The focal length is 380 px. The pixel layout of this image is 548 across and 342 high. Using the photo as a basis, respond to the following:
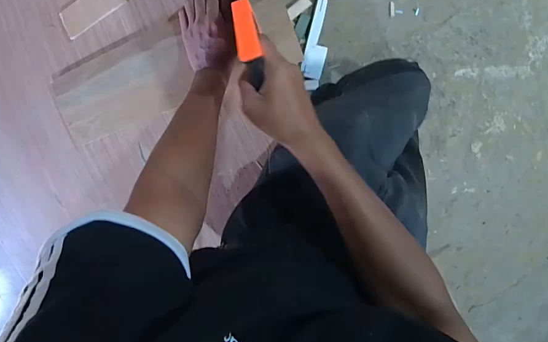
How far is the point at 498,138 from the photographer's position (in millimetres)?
1412

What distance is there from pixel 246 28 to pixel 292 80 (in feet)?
0.260

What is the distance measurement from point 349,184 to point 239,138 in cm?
28.5

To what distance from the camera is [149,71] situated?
0.578 m

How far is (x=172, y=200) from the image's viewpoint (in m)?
0.309

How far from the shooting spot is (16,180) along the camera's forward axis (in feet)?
2.280

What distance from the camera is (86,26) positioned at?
557 mm

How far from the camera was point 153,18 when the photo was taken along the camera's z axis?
1.835 feet

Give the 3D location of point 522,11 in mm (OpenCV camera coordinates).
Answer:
(1034, -608, 1201)

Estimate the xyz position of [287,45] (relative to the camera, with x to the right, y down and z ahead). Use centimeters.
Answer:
(2.2, -19.0, 55.2)

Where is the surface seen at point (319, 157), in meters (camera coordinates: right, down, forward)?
(0.049, -0.014, 0.404)

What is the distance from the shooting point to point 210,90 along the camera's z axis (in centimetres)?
49.2

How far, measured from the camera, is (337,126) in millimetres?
542

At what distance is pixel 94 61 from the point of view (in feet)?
1.899
